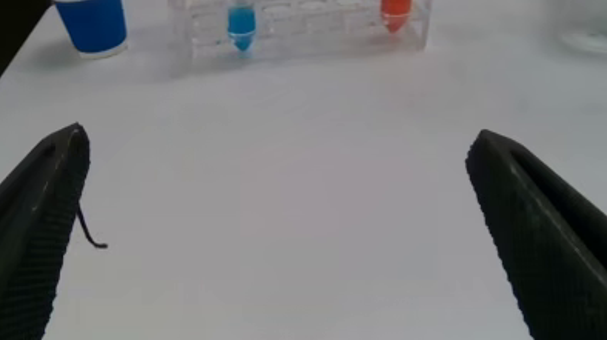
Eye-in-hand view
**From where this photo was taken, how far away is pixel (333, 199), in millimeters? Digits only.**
346

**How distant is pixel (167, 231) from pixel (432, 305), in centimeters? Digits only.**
16.9

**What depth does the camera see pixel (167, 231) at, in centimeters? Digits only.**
32.6

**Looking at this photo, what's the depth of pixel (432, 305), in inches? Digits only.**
11.2

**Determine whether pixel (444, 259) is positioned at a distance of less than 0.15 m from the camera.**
nope

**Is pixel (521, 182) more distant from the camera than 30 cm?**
nope

